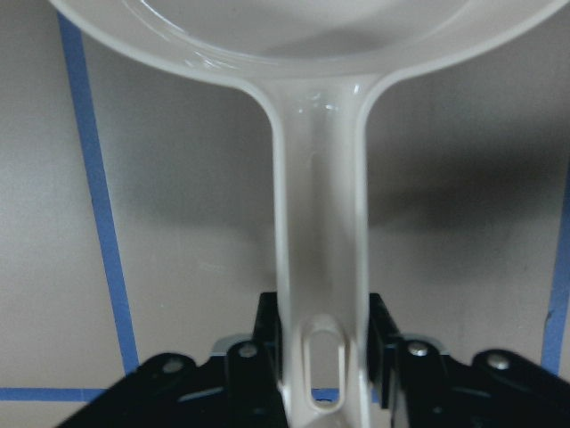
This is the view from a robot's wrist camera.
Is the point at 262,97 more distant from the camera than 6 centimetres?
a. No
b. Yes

b

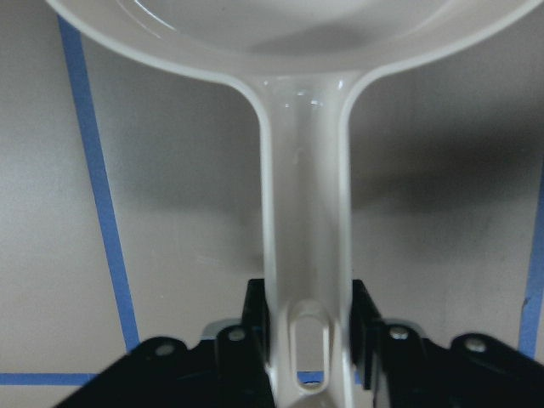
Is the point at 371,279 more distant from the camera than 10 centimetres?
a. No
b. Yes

b

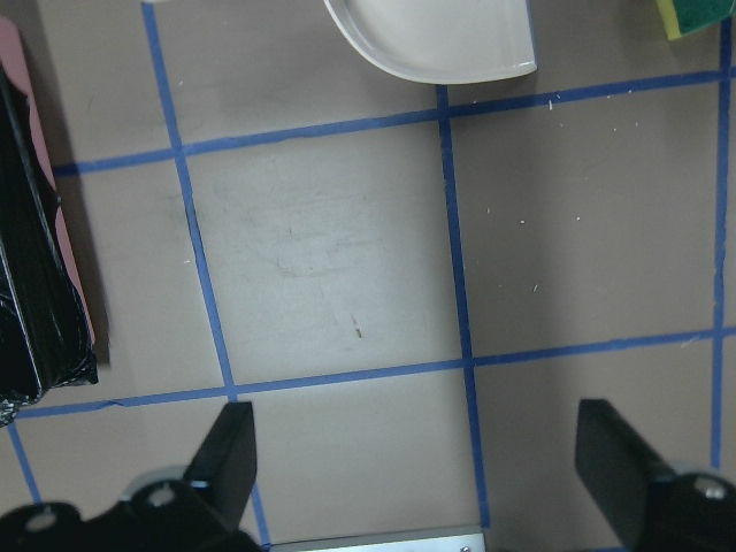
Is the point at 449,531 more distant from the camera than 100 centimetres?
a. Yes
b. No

b

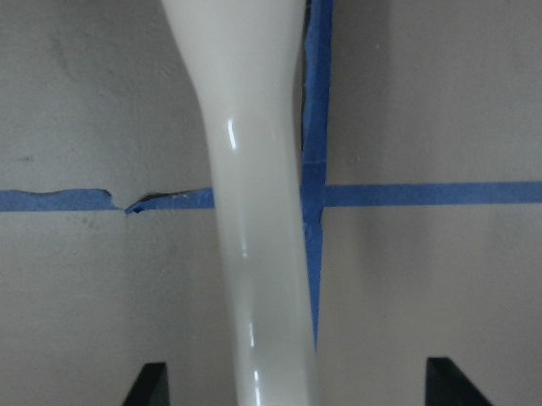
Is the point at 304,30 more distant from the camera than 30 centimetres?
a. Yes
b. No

b

